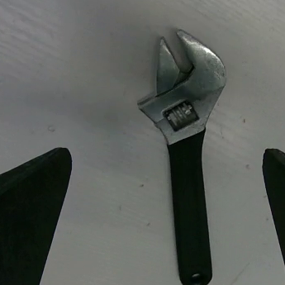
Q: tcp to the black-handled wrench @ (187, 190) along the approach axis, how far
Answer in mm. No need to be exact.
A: around 10 mm
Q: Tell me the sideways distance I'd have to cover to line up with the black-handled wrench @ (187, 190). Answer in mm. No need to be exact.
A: right: 11 mm
